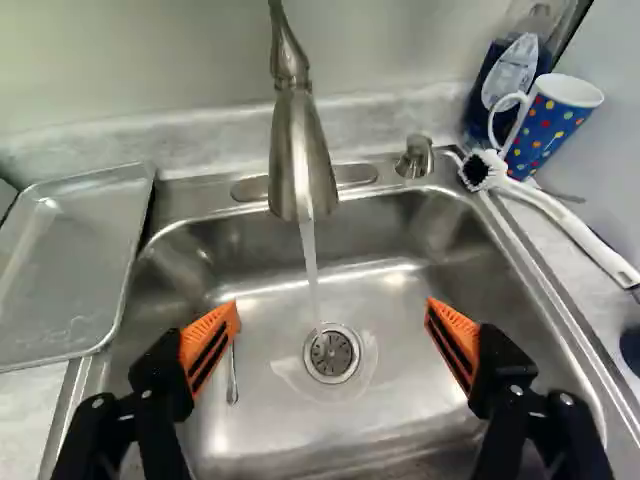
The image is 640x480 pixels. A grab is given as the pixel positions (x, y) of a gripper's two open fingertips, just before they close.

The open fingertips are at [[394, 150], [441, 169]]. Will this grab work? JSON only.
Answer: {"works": true}

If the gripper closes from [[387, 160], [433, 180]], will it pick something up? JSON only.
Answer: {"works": false, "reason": "misses"}

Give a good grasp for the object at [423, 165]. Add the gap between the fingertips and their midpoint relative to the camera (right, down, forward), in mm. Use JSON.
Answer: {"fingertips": [[395, 163], [438, 154]], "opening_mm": 84, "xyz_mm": [153, -158, 416]}

